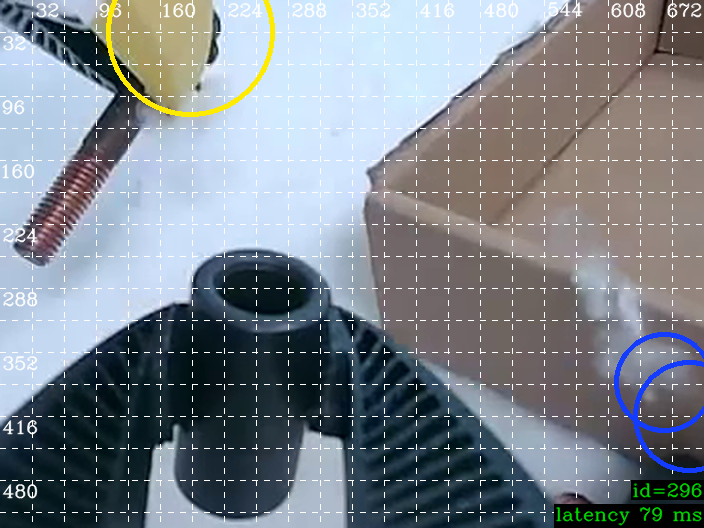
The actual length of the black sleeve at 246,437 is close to 41 millimetres.
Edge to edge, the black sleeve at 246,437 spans 22 millimetres.
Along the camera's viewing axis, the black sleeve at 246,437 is 119 millimetres out.
